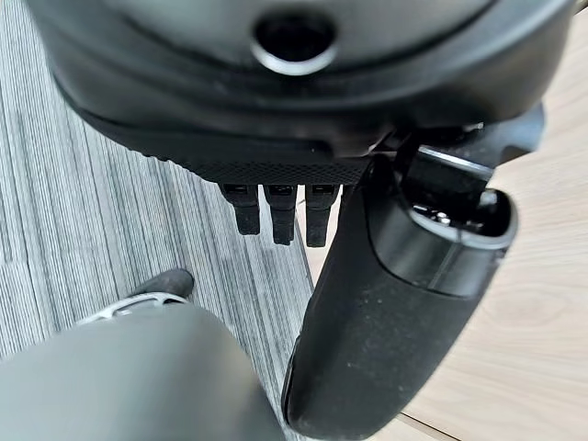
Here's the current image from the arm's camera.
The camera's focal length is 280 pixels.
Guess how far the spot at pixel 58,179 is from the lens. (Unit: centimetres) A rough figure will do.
49cm
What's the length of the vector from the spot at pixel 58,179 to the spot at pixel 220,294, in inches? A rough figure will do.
14in
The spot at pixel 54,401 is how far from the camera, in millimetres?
63mm
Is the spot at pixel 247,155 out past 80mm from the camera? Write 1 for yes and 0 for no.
0
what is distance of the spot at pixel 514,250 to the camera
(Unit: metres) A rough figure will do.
0.33m
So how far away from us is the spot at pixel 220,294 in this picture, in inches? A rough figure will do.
23in
